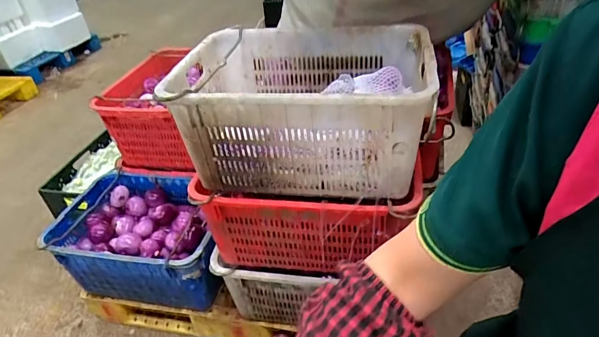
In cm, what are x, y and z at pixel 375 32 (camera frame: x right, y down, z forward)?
(18.7, -33.8, 101.6)

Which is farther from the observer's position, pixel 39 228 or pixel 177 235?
pixel 39 228

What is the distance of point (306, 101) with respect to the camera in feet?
2.56

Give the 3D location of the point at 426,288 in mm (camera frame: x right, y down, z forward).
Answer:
(112, 105, 361)

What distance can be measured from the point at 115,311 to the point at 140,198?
431 mm

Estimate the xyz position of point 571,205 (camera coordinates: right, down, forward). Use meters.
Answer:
(0.145, 0.020, 0.219)

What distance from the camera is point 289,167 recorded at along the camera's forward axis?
98.3 centimetres

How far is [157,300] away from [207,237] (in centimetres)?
38.3

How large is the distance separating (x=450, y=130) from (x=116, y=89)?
1.29 meters

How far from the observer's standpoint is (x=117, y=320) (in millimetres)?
1567

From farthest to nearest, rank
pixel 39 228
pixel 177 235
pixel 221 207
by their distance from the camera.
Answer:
pixel 39 228
pixel 177 235
pixel 221 207

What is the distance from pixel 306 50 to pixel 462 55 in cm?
128.2

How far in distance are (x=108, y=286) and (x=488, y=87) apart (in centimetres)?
170.1

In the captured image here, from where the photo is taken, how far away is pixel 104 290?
1.44 meters

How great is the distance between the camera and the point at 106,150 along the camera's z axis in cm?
212.8

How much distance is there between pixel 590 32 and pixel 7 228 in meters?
2.39

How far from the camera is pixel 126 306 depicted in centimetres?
149.6

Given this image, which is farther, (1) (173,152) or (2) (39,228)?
(2) (39,228)

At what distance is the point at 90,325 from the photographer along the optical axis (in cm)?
156.8

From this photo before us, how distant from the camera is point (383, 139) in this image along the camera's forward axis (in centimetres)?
82.6

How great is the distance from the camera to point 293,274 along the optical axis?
45.48 inches

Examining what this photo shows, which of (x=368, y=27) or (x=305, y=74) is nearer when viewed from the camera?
(x=368, y=27)

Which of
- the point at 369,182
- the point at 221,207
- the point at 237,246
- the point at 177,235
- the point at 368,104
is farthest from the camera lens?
the point at 177,235
